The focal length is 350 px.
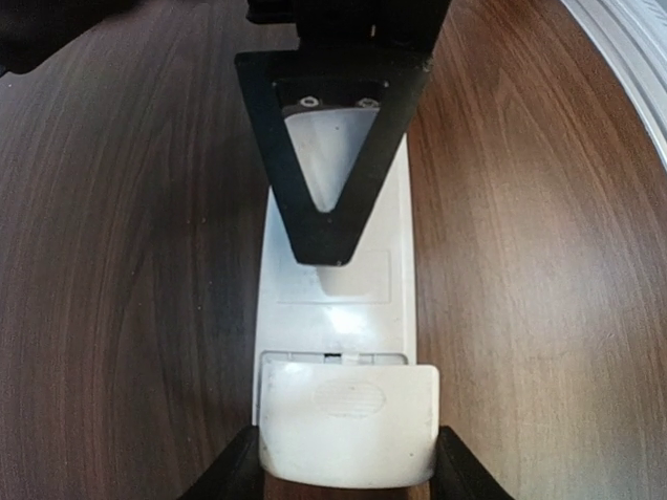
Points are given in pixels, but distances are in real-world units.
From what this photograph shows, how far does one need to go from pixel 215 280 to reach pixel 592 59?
0.250 metres

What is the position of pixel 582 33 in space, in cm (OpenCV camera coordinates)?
(16.7, -15.0, 16.8)

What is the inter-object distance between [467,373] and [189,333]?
0.364 feet

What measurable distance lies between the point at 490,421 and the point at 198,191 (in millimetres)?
159

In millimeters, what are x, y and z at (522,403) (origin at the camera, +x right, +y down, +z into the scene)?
(70, 56, 109)

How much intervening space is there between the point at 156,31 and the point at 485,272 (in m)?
0.292

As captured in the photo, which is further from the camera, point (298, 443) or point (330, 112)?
point (330, 112)

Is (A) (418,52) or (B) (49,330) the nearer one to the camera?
(A) (418,52)

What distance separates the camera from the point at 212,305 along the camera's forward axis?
139 millimetres

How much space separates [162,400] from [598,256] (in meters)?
0.196

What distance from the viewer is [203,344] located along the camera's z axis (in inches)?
5.28

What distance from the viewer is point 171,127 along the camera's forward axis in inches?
7.04

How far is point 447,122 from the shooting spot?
153 millimetres

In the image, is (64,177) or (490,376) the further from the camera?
(64,177)

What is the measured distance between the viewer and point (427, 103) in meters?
0.158

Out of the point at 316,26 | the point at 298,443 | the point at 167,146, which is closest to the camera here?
the point at 298,443

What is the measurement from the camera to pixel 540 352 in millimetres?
114

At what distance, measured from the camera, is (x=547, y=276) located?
123 millimetres

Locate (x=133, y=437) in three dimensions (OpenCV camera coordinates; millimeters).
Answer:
(-89, 82, 124)

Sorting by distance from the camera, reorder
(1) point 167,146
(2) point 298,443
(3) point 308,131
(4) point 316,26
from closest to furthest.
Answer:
(2) point 298,443, (4) point 316,26, (3) point 308,131, (1) point 167,146

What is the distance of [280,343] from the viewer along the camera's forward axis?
11.3cm

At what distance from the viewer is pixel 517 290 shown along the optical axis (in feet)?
0.404

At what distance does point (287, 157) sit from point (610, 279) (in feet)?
0.450
